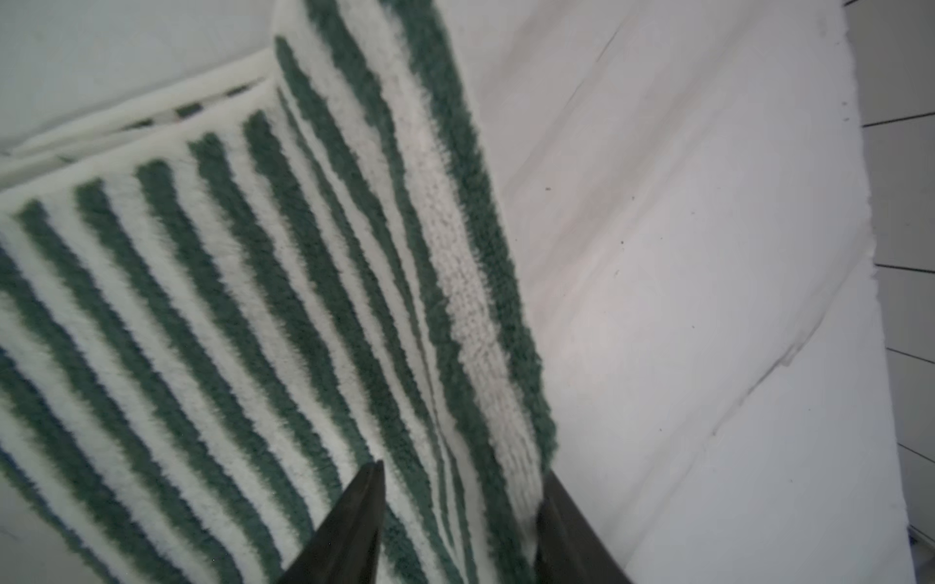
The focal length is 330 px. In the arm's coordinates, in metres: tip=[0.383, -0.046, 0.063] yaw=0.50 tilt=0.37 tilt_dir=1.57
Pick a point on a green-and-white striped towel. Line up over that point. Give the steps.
Green-and-white striped towel: pixel (261, 311)
Spot straight below the gripper: (442, 408)
Gap right in the image ≈ -0.064 m
Gap up in the image ≈ 0.041 m
Image right, in the arm's axes = (cos(yaw), sin(yaw)) = (cos(0.50), sin(0.50)) = (0.878, 0.479)
Image up, in the arm's axes = (-sin(yaw), cos(yaw)) = (-0.479, 0.878)
Move = gap right × image right + gap up × image up = -0.064 × (0.878, 0.479) + 0.041 × (-0.479, 0.878) = (-0.076, 0.005) m
Target = tip + move = (0.383, -0.046) + (-0.076, 0.005) = (0.307, -0.041) m
Length of the move = √((-0.076)² + 0.005²) = 0.076 m
Already lined up (within 0.02 m)? 0.076 ≥ 0.02, so no
